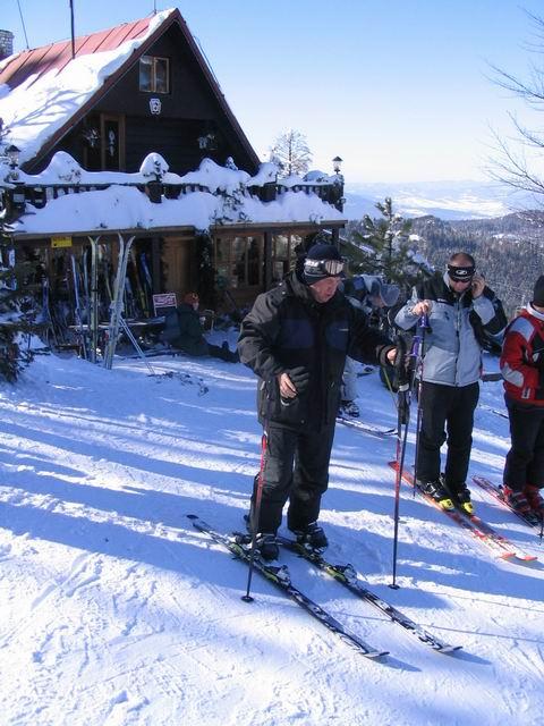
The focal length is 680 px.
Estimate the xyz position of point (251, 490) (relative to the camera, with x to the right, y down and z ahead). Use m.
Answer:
(-0.16, 0.96, 5.10)

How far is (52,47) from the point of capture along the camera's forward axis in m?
17.8

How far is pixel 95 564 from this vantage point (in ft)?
12.3

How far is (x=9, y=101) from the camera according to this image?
1582cm

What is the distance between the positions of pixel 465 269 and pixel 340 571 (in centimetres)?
216

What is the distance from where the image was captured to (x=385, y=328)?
1204cm

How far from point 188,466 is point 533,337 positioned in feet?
9.41

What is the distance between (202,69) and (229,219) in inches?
146

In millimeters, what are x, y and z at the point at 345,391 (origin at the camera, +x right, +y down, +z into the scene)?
(881, 348, 8172)

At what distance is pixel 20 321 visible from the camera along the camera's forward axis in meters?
7.20

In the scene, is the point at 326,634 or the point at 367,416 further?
the point at 367,416

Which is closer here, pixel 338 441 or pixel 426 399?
pixel 426 399

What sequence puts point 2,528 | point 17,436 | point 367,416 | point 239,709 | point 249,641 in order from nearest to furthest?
point 239,709, point 249,641, point 2,528, point 17,436, point 367,416

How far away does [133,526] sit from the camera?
427cm

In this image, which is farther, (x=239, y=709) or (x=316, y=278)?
(x=316, y=278)

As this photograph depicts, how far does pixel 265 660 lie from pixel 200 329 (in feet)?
28.9

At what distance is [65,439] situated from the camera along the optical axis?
5.96m

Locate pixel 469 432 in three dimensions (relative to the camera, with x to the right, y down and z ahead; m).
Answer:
(1.45, 0.51, 4.97)

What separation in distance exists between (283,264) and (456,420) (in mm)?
13651

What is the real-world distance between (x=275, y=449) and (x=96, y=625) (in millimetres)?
1307

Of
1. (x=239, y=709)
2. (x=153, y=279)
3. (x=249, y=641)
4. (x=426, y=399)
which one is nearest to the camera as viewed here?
(x=239, y=709)

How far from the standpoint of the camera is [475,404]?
492 centimetres

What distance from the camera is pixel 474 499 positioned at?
5.38m
